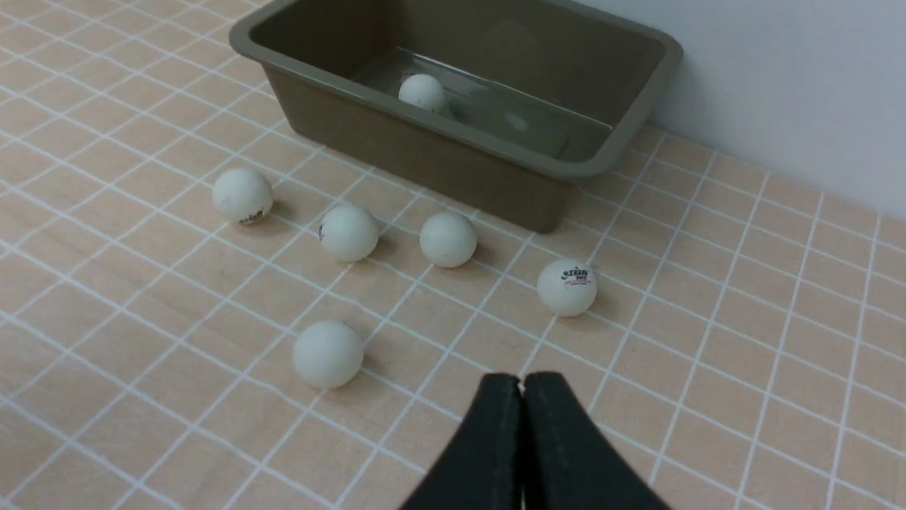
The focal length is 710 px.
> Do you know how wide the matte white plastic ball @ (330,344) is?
39 mm, roughly.
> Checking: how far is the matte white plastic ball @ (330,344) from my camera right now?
Around 404 mm.
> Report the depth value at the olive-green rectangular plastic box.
It's roughly 640 mm from the lens.
